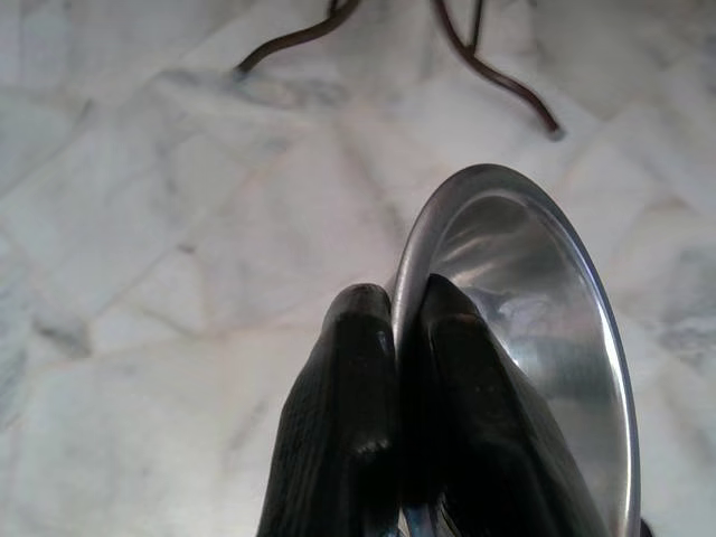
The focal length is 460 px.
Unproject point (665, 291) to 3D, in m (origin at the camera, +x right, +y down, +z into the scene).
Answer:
(0.540, 0.039, 0.793)

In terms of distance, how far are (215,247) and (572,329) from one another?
74.5 cm

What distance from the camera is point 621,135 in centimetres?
86.1

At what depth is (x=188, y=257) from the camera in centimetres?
83.1

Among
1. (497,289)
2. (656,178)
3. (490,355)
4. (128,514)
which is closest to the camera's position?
(490,355)

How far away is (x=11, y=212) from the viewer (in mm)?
866

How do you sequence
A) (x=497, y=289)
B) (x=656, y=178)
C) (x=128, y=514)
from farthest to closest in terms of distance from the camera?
(x=656, y=178) → (x=128, y=514) → (x=497, y=289)

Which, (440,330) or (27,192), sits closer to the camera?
(440,330)

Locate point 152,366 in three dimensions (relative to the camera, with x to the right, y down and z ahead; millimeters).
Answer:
(-361, 169, 786)

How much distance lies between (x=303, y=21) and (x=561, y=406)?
101.3 cm

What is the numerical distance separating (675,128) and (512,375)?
3.382 ft

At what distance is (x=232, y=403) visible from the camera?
75.7 cm

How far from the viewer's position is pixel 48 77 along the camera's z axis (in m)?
0.95

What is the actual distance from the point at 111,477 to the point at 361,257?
54.3cm

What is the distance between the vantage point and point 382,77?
0.92 metres

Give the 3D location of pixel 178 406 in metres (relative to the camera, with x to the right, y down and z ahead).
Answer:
(-0.306, 0.231, 0.761)

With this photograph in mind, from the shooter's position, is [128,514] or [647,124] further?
[647,124]

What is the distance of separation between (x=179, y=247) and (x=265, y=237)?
16.1 cm

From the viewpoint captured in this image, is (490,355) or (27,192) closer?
(490,355)

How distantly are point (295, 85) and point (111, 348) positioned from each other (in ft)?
2.01

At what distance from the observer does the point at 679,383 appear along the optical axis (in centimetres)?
75.6

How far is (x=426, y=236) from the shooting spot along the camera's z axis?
0.09 meters

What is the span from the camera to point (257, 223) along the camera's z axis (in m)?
0.84
